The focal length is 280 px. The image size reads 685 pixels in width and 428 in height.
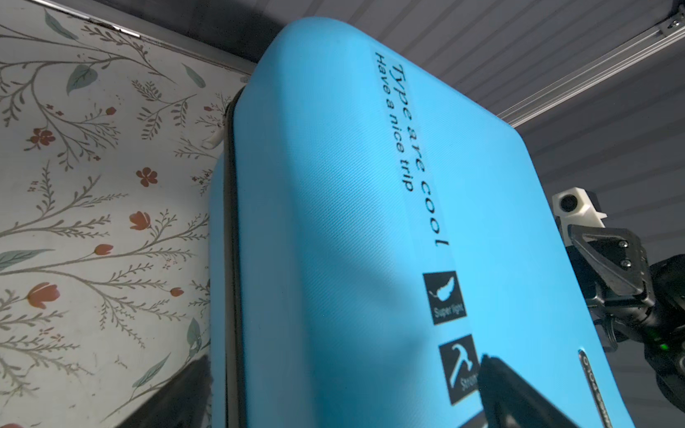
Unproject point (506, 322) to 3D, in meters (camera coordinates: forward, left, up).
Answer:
(0.150, -0.089, -0.055)

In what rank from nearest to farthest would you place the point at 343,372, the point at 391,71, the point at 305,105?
the point at 343,372 < the point at 305,105 < the point at 391,71

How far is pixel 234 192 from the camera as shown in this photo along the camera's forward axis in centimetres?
16.8

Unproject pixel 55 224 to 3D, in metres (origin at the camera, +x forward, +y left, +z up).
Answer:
(0.206, 0.212, -0.007)

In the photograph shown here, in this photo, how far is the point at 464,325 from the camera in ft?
0.418

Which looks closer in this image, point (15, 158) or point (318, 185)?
point (318, 185)

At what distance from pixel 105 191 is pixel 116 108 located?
0.077 metres

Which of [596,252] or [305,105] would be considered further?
[596,252]

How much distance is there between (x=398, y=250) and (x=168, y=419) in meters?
0.091

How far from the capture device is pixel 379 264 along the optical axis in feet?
0.375

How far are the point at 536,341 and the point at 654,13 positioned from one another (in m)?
0.689

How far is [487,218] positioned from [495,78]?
525mm

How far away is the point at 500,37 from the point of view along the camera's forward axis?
0.468 m

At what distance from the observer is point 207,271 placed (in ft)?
0.858

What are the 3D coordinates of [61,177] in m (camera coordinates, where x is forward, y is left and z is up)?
(0.216, 0.217, 0.026)

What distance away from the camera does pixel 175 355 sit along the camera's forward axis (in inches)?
8.94

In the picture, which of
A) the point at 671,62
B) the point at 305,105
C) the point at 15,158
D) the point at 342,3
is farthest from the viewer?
the point at 671,62

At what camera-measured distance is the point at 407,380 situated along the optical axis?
104 mm

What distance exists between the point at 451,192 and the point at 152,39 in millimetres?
349

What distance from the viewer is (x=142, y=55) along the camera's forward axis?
0.932ft

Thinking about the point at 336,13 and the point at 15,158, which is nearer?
the point at 15,158

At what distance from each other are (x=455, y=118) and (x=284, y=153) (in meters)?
0.127

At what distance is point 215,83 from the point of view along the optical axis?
330 mm
